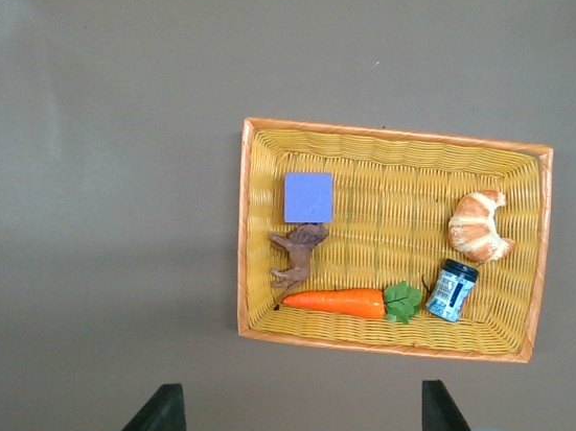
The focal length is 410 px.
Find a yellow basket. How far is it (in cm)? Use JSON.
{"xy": [399, 181], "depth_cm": 56.8}
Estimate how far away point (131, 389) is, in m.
0.599
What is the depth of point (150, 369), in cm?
59.7
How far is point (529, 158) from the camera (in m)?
0.515
